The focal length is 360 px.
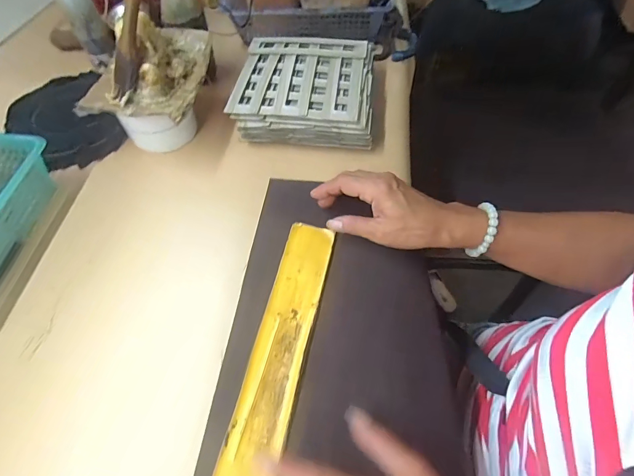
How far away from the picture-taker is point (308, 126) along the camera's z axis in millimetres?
410

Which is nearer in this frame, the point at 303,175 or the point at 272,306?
the point at 272,306

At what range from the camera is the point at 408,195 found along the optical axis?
12.87 inches

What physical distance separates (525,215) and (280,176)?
0.844 ft

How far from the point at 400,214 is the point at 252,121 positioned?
213mm

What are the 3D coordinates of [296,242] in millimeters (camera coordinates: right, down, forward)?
(-20, 5, 365)

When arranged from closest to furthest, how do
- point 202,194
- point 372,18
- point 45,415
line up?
point 45,415, point 202,194, point 372,18

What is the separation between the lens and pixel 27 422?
30.8cm

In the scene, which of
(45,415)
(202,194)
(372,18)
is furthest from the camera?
(372,18)

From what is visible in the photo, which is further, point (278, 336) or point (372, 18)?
point (372, 18)

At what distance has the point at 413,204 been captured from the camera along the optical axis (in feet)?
1.059

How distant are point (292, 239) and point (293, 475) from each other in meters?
0.204

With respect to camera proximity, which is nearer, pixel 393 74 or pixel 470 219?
pixel 470 219

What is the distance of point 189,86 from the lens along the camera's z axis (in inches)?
16.16

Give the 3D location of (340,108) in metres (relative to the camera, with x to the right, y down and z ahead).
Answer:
(0.028, -0.150, 0.414)

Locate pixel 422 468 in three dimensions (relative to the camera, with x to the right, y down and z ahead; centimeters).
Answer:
(7.0, 15.3, 23.7)

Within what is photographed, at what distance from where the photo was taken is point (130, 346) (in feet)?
1.171

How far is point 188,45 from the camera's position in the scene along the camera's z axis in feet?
1.384

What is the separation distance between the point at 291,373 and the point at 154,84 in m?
0.330

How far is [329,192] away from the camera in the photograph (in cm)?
35.1

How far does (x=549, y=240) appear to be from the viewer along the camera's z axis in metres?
0.316

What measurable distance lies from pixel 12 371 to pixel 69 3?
0.435m

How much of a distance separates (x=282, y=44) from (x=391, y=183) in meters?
0.287
